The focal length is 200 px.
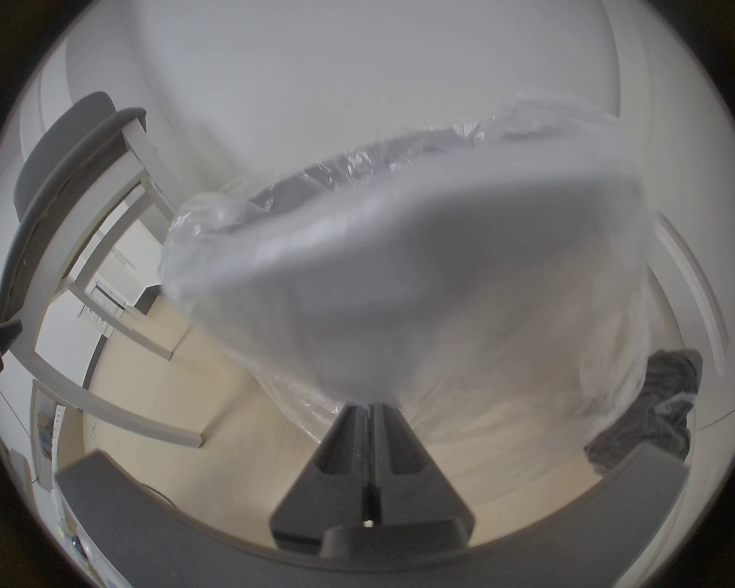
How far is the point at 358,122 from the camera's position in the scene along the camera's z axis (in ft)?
1.219

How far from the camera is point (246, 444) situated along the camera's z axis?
0.813 ft

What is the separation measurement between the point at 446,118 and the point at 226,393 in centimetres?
74.4

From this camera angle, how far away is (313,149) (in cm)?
43.8

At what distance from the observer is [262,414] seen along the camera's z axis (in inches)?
10.88

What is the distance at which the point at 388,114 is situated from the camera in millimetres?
347

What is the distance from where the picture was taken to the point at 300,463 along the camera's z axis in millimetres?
218

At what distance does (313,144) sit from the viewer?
427 millimetres

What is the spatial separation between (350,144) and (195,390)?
2.327 feet

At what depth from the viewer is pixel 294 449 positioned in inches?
9.08

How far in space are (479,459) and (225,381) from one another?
1.520ft

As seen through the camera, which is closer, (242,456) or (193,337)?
(242,456)

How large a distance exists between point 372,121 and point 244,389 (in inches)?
24.73

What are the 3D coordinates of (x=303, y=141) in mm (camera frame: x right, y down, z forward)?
(-168, -399, 421)

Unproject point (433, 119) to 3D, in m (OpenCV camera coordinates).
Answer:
(0.144, -0.388, 0.338)

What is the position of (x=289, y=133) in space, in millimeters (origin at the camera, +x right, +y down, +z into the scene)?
(-202, -418, 404)

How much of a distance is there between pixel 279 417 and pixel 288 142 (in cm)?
62.4

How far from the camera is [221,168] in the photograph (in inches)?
19.41

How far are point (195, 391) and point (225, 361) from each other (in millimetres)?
123
